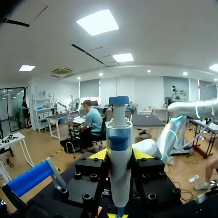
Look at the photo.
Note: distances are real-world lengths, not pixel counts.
The vector from pixel (138, 96) to pixel (64, 67) has a length of 3.91 m.
Going straight from pixel (136, 44) to pixel (99, 47) covers 0.94 m.
Taking depth into account, pixel (77, 41) and pixel (90, 94) are 4.24 m apart.
